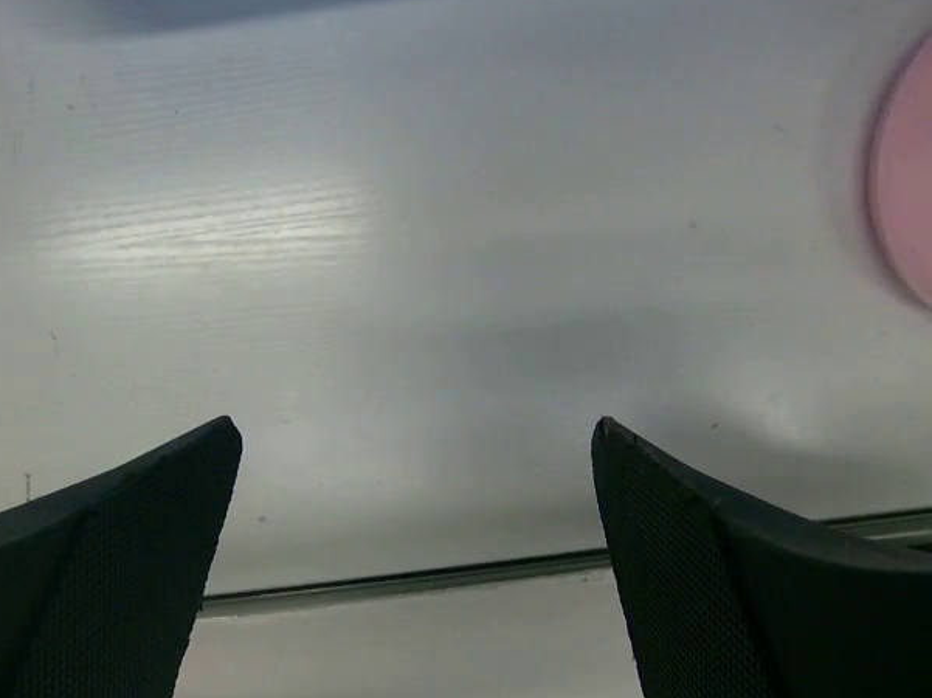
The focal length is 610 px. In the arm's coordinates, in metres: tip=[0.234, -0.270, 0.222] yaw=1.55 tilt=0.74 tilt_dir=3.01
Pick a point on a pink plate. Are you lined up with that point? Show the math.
Pink plate: at (903, 138)
Going straight down, the gripper lands at: (392, 336)
Offset right in the picture ≈ 0.296 m
Offset up in the picture ≈ 0.114 m
Picture right, in the arm's axes = (cos(yaw), sin(yaw)) = (cos(1.55), sin(1.55)) = (0.021, 1.000)
Picture up, in the arm's axes = (-sin(yaw), cos(yaw)) = (-1.000, 0.021)
Move = offset right · picture right + offset up · picture up = 0.296 · (0.021, 1.000) + 0.114 · (-1.000, 0.021) = (-0.108, 0.298) m
Target = tip + move = (0.234, -0.270) + (-0.108, 0.298) = (0.126, 0.028) m
Length of the move = √((-0.108)² + 0.298²) = 0.317 m
Lined up (within 0.02 m)? 0.317 ≥ 0.02, so no
